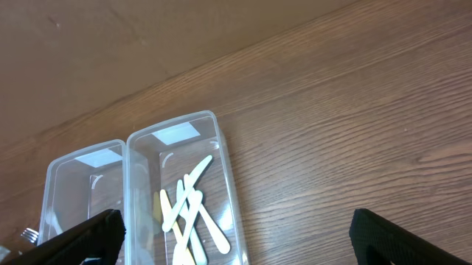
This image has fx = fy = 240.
Checking: how far is the translucent white plastic utensil at [222, 243] from my camera right now (inches)?
17.1 inches
What lateral and vertical jog brings the TCP onto the line toward the translucent white plastic utensil at [222, 243] (inches)?
left: 0.9 inches / down: 11.6 inches
